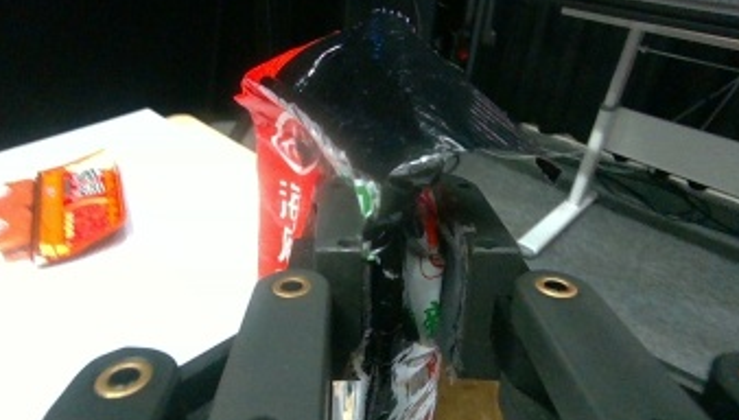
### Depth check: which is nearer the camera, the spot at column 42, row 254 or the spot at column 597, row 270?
spot at column 42, row 254

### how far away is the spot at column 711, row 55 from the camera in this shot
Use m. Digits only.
1.45

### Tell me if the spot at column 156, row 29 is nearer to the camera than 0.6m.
no

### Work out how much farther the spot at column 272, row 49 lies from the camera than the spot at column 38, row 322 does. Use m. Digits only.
1.20

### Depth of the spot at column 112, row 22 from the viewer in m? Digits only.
1.24

